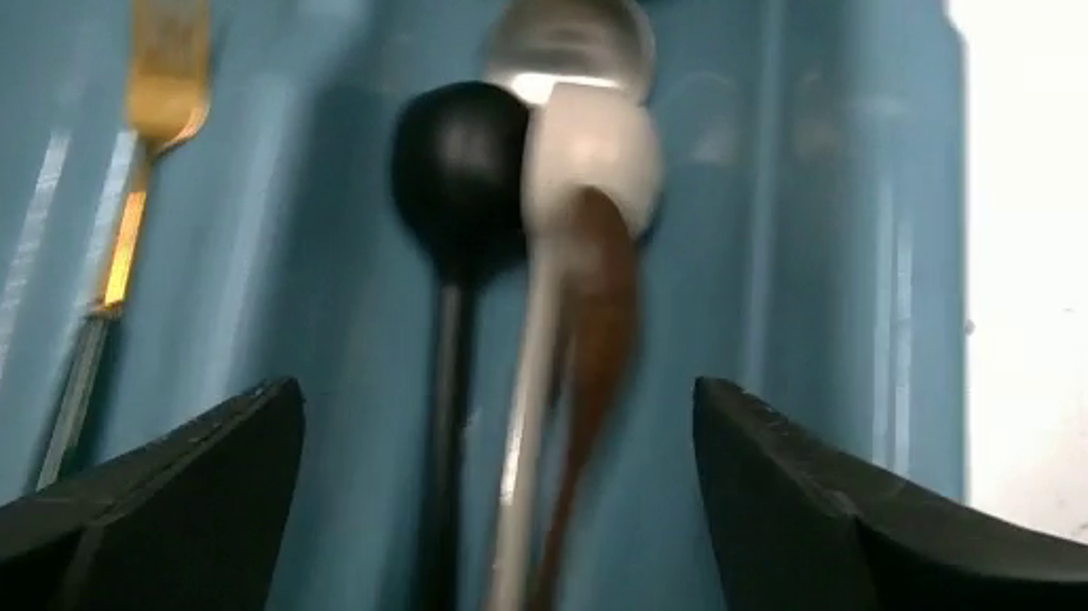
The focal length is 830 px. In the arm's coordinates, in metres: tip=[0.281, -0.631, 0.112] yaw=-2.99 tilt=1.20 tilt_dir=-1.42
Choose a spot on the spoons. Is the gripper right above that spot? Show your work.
Spoons: at (541, 189)
Going straight down, the gripper lands at: (501, 448)
Gap right in the image ≈ 0.010 m
Gap up in the image ≈ 0.060 m
Image right, in the arm's axes = (cos(yaw), sin(yaw)) = (cos(-2.99), sin(-2.99)) = (-0.989, -0.151)
Image up, in the arm's axes = (-sin(yaw), cos(yaw)) = (0.151, -0.989)
Move = gap right × image right + gap up × image up = 0.010 × (-0.989, -0.151) + 0.060 × (0.151, -0.989) = (-0.001, -0.061) m
Goal = tip + move = (0.281, -0.631) + (-0.001, -0.061) = (0.280, -0.692) m
Distance to move = √((-0.001)² + (-0.061)²) = 0.061 m
Lined up (within 0.02 m)? 0.061 ≥ 0.02, so no
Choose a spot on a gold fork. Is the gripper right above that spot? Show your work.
Gold fork: at (159, 83)
Going straight down, the gripper lands at: (501, 448)
Gap right in the image ≈ -0.100 m
Gap up in the image ≈ 0.106 m
Image right, in the arm's axes = (cos(yaw), sin(yaw)) = (cos(-2.99), sin(-2.99)) = (-0.989, -0.151)
Image up, in the arm's axes = (-sin(yaw), cos(yaw)) = (0.151, -0.989)
Move = gap right × image right + gap up × image up = -0.100 × (-0.989, -0.151) + 0.106 × (0.151, -0.989) = (0.115, -0.090) m
Goal = tip + move = (0.281, -0.631) + (0.115, -0.090) = (0.396, -0.721) m
Distance to move = √(0.115² + (-0.090)²) = 0.146 m
Lined up (within 0.02 m)? 0.146 ≥ 0.02, so no
